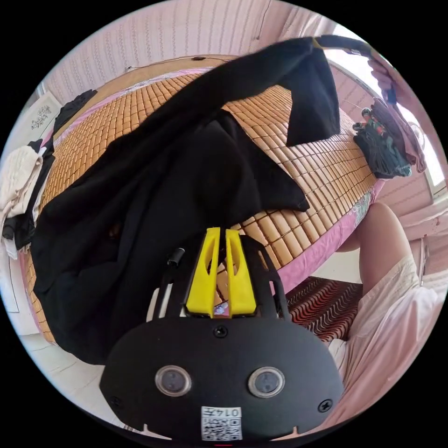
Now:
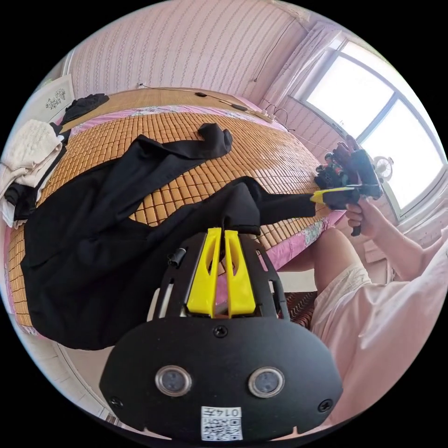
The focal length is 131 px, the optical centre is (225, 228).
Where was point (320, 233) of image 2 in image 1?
[368, 208]
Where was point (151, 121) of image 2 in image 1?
[141, 94]
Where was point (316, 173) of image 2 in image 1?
[354, 132]
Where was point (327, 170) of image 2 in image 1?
[368, 128]
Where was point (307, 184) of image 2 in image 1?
[348, 144]
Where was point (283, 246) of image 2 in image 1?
[333, 232]
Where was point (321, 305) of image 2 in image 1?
[366, 309]
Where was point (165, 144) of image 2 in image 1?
[155, 110]
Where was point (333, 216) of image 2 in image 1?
[379, 186]
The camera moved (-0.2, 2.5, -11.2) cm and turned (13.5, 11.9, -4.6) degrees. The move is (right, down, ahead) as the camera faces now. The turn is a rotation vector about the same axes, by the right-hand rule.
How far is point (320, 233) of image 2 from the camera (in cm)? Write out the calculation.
Same point in image 1: (368, 208)
Lens distortion: too large to triangulate
Depth by eye ≈ 47.6 cm
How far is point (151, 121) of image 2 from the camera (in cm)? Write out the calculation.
Same point in image 1: (141, 94)
Lens distortion: too large to triangulate
Depth by eye ≈ 42.8 cm
